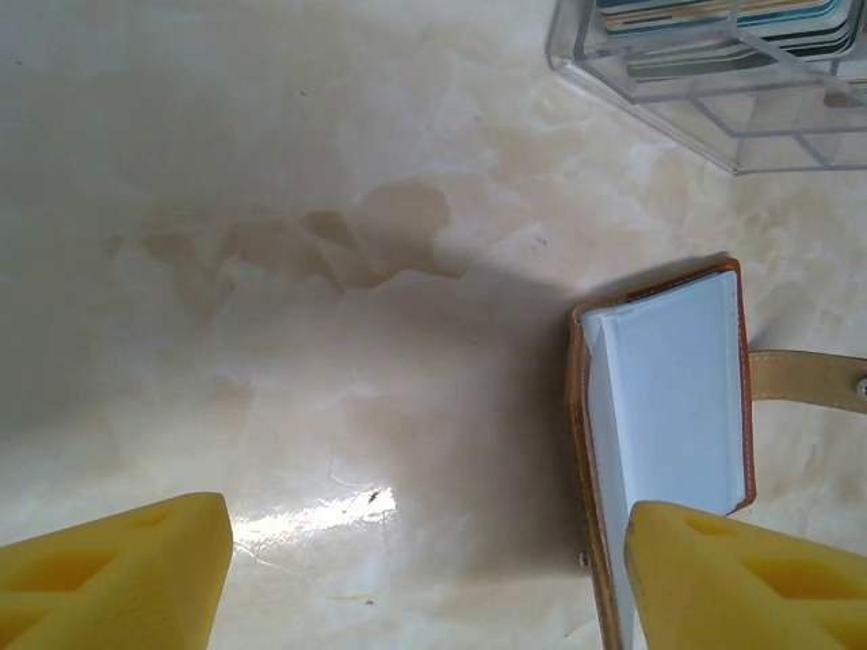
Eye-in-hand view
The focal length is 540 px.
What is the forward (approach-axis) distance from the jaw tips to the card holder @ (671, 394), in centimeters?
about 8.7 centimeters
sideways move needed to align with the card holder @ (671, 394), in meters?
0.084 meters to the right
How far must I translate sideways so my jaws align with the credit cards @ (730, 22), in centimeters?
7.3 centimeters to the right
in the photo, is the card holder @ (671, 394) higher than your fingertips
yes
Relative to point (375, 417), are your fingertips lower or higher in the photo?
lower
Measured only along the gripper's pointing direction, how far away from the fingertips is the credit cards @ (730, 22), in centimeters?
about 8.0 centimeters
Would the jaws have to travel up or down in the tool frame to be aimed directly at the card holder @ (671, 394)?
down
